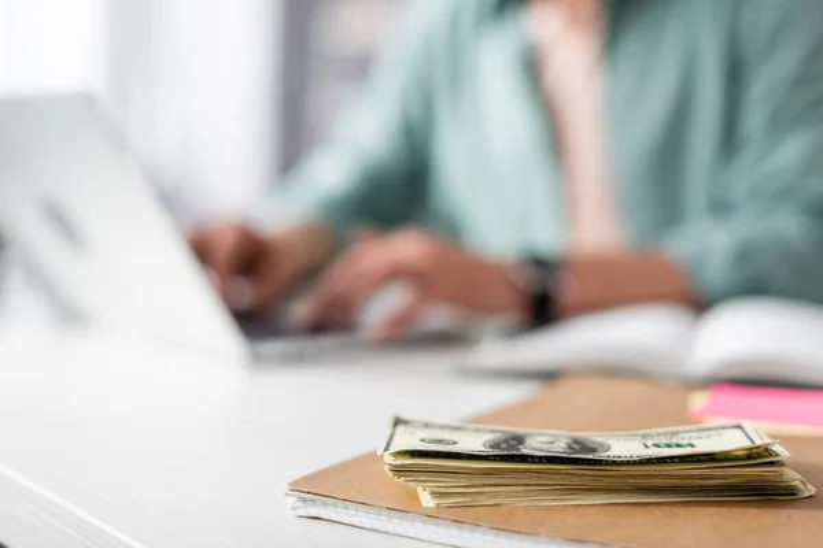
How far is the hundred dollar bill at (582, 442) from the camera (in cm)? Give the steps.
Endpoints: (387, 440), (778, 445)
Physical size ~ 19.7 cm
Size in the image = sqrt((778 - 387)**2 + (445 - 440)**2) = 391 px
Focal length ~ 1040 px
Distance = focal length * physical size / size in the image = 1040 * 19.7 / 391 = 52.4 cm
